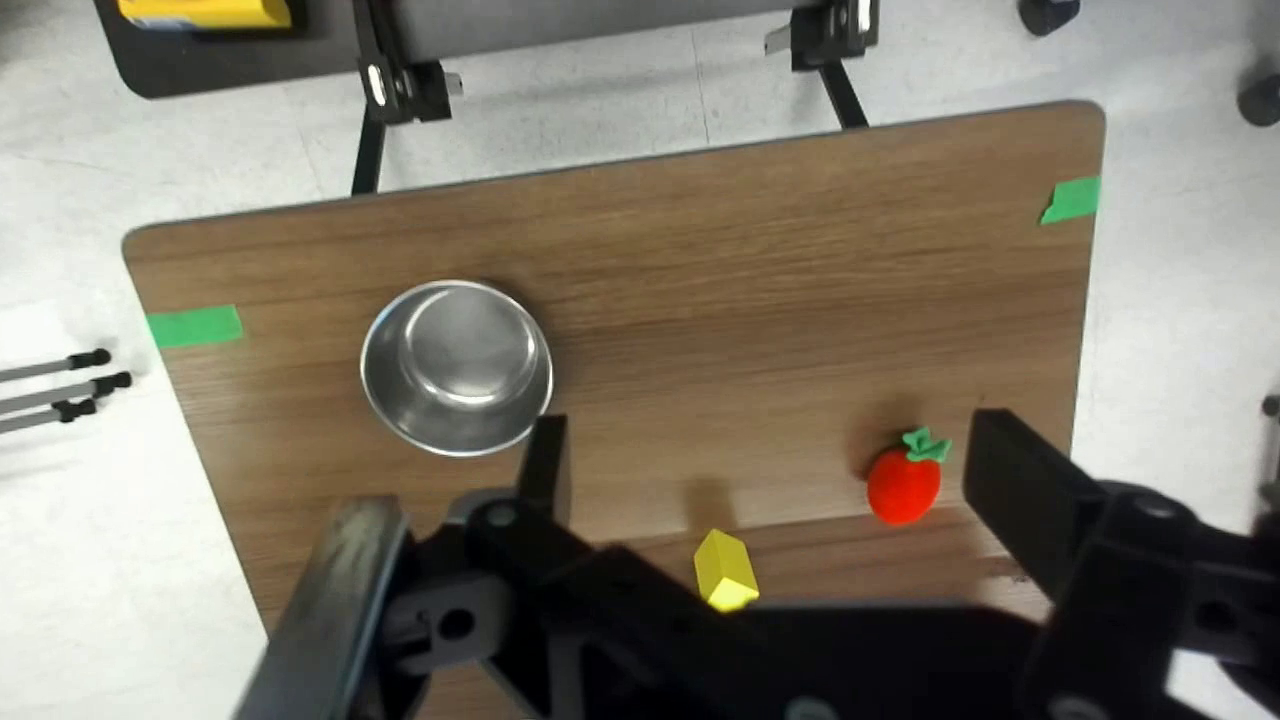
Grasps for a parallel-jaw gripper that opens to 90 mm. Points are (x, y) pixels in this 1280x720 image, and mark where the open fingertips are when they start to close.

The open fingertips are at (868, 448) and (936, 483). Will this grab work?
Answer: Yes

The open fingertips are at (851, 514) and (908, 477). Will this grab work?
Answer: No

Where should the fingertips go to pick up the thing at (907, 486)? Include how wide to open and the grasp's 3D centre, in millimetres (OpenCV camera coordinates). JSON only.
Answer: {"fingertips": [[855, 452], [946, 482]], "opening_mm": 77, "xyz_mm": [191, 78, 546]}

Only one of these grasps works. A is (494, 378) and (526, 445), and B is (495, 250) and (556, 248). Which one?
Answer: A

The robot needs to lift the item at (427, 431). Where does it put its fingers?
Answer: [[436, 379], [481, 463]]

